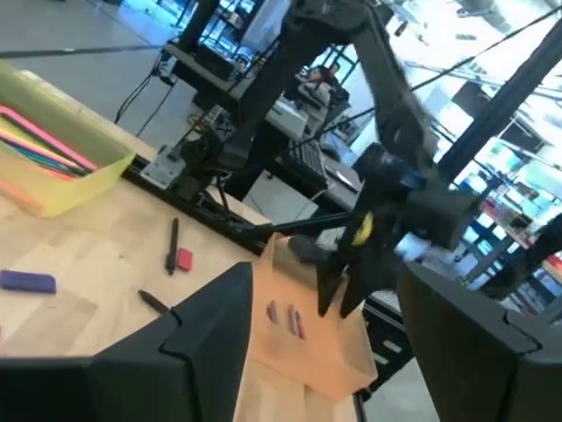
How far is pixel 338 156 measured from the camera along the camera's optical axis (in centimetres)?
157.9

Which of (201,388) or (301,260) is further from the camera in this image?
(301,260)

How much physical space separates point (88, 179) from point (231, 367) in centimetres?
49.1

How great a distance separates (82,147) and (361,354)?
55.0 cm

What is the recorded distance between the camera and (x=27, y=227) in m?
0.45

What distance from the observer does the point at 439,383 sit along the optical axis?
8.2cm

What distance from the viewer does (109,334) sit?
1.313ft

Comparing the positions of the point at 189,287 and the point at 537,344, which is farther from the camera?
the point at 189,287

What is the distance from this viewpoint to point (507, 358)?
0.06 metres

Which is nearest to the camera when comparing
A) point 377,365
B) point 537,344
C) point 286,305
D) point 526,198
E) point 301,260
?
point 537,344

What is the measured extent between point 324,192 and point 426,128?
70.5 cm

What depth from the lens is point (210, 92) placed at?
109.6 centimetres

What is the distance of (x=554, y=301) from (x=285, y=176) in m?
3.67

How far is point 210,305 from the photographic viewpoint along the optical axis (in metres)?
0.08

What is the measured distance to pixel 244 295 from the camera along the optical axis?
89mm

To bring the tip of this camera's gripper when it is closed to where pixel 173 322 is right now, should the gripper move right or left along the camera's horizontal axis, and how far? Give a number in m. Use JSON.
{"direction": "left", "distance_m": 0.033}

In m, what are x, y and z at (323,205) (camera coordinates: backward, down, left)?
(-1.160, -0.016, -0.132)

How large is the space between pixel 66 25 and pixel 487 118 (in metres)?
4.52

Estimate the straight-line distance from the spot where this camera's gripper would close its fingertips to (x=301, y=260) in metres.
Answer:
0.35

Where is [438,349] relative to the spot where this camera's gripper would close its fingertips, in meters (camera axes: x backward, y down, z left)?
(0.027, 0.011, -0.021)

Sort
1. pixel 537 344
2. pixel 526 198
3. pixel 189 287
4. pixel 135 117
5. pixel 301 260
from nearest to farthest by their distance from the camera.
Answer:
pixel 537 344
pixel 301 260
pixel 189 287
pixel 135 117
pixel 526 198

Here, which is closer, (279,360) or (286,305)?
(279,360)

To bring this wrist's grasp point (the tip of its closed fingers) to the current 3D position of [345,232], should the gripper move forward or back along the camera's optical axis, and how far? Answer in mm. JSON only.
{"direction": "forward", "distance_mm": 361}

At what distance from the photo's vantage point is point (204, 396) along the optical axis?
65 mm

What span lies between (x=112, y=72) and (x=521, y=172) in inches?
194.71

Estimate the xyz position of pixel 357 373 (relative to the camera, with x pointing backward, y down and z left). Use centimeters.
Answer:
(-49.4, 21.4, -10.2)

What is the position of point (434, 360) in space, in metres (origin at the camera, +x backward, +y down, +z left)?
(-0.084, 0.034, -0.035)
